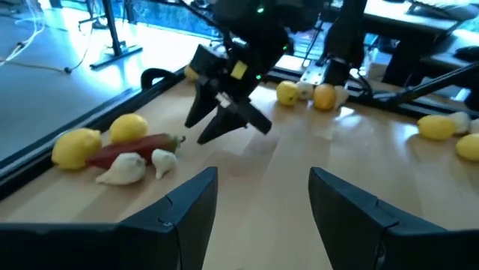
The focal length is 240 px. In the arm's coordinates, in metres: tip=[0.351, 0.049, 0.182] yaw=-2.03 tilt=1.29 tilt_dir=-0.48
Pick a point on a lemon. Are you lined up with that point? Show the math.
Lemon: at (129, 127)
Going straight down, the gripper lands: below the picture
Gap right in the picture ≈ -0.177 m
Gap up in the picture ≈ 0.241 m
Picture right, in the arm's axes = (cos(yaw), sin(yaw)) = (cos(-2.03), sin(-2.03)) = (-0.443, -0.896)
Picture up, in the arm's axes = (-sin(yaw), cos(yaw)) = (0.896, -0.443)
Move = gap right · picture right + gap up · picture up = -0.177 · (-0.443, -0.896) + 0.241 · (0.896, -0.443) = (0.294, 0.052) m
Target = tip + move = (0.351, 0.049) + (0.294, 0.052) = (0.645, 0.101) m
Distance to move = √(0.294² + 0.052²) = 0.299 m
Lined up (within 0.02 m)? 0.299 ≥ 0.02, so no
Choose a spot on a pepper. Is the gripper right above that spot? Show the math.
Pepper: at (165, 142)
Going straight down, the gripper lands: below the picture
Gap right in the picture ≈ -0.115 m
Gap up in the picture ≈ 0.222 m
Picture right, in the arm's axes = (cos(yaw), sin(yaw)) = (cos(-2.03), sin(-2.03)) = (-0.443, -0.896)
Picture up, in the arm's axes = (-sin(yaw), cos(yaw)) = (0.896, -0.443)
Move = gap right · picture right + gap up · picture up = -0.115 · (-0.443, -0.896) + 0.222 · (0.896, -0.443) = (0.250, 0.005) m
Target = tip + move = (0.351, 0.049) + (0.250, 0.005) = (0.601, 0.054) m
Distance to move = √(0.250² + 0.005²) = 0.250 m
Lined up (within 0.02 m)? 0.250 ≥ 0.02, so no
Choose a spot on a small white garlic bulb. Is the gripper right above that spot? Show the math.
Small white garlic bulb: at (125, 172)
Going straight down, the gripper lands: below the picture
Gap right in the picture ≈ -0.153 m
Gap up in the picture ≈ 0.155 m
Picture right, in the arm's axes = (cos(yaw), sin(yaw)) = (cos(-2.03), sin(-2.03)) = (-0.443, -0.896)
Picture up, in the arm's axes = (-sin(yaw), cos(yaw)) = (0.896, -0.443)
Move = gap right · picture right + gap up · picture up = -0.153 · (-0.443, -0.896) + 0.155 · (0.896, -0.443) = (0.207, 0.068) m
Target = tip + move = (0.351, 0.049) + (0.207, 0.068) = (0.558, 0.117) m
Distance to move = √(0.207² + 0.068²) = 0.218 m
Lined up (within 0.02 m)? 0.218 ≥ 0.02, so no
